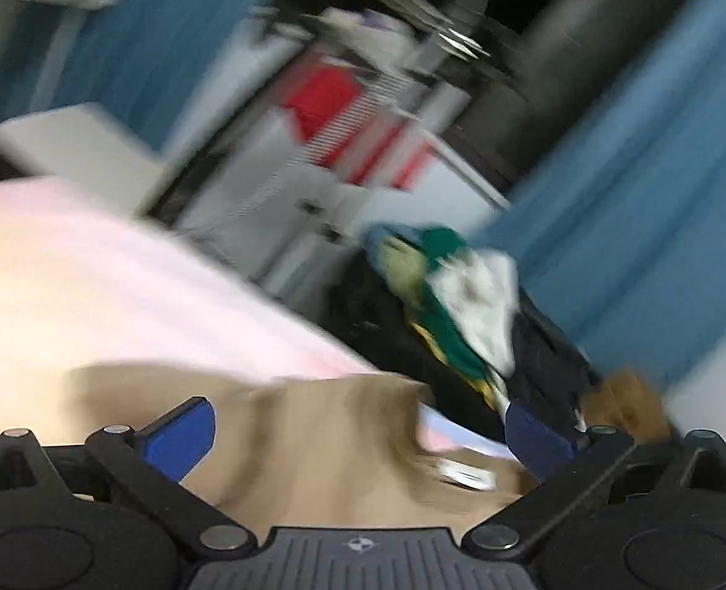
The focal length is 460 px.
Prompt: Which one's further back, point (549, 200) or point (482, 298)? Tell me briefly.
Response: Between point (482, 298) and point (549, 200), the one that lies farther from the camera is point (549, 200).

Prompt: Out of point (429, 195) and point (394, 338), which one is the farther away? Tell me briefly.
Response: Measured from the camera, the farther of point (429, 195) and point (394, 338) is point (429, 195).

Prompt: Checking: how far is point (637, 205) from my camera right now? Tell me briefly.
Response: From the lens, point (637, 205) is about 1.55 m away.

